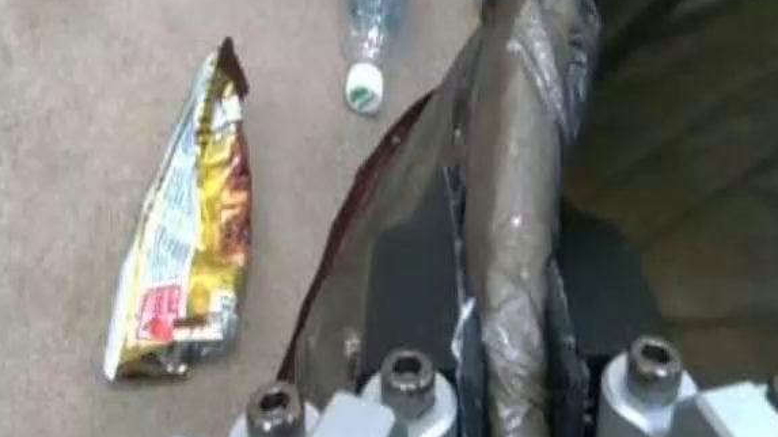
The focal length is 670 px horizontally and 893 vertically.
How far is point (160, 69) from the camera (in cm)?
49.1
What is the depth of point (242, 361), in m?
0.421
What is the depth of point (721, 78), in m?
0.228
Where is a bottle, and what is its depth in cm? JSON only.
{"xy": [376, 2], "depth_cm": 58.5}
